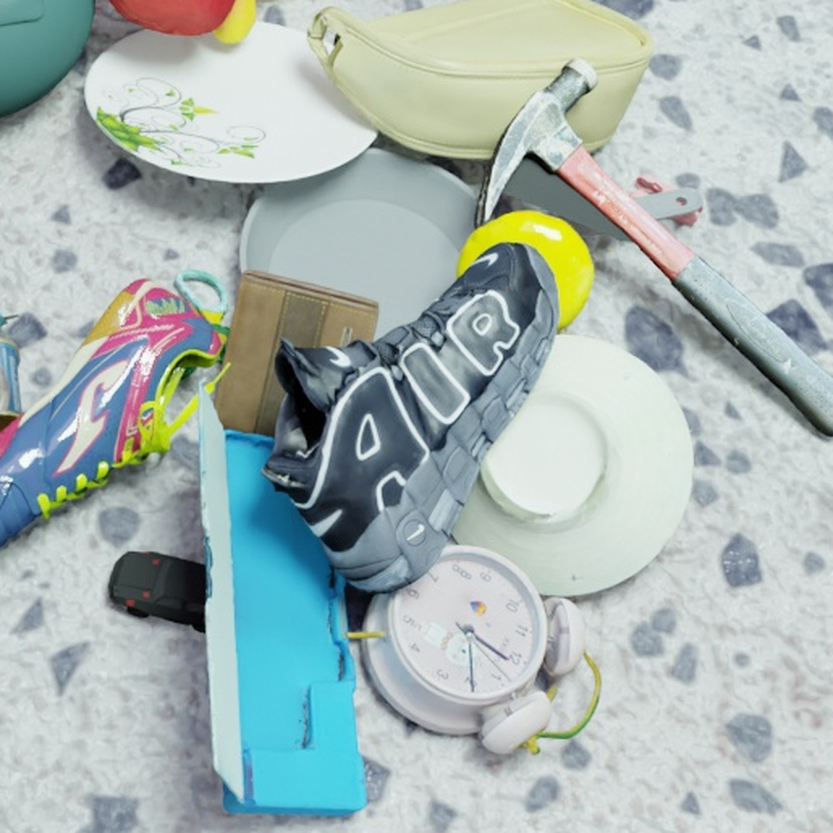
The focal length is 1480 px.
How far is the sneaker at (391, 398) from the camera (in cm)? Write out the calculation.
Edges: (523, 245), (342, 577)
Real span across the line of sight: about 24.1 cm
Span in pixels = sqrt((523 - 342)^2 + (577 - 245)^2) = 378 px
Distance = focal length * real span / span in pixels = 1480 * 24.1 / 378 = 94.4 cm
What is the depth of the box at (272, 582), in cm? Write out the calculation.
Edges: (208, 396), (250, 814)
Real span across the line of sight: about 26.2 cm
Span in pixels = sqrt((250 - 208)^2 + (814 - 396)^2) = 420 px
Distance = focal length * real span / span in pixels = 1480 * 26.2 / 420 = 92.3 cm
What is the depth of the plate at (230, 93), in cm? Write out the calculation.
Edges: (93, 119), (346, 100)
Real span across the line of sight: about 19.7 cm
Span in pixels = sqrt((346 - 93)^2 + (119 - 100)^2) = 254 px
Distance = focal length * real span / span in pixels = 1480 * 19.7 / 254 = 114.8 cm
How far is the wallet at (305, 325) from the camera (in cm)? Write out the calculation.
Edges: (310, 284), (272, 436)
Real span across the line of sight: about 10.8 cm
Span in pixels = sqrt((310 - 272)^2 + (436 - 284)^2) = 157 px
Distance = focal length * real span / span in pixels = 1480 * 10.8 / 157 = 101.8 cm
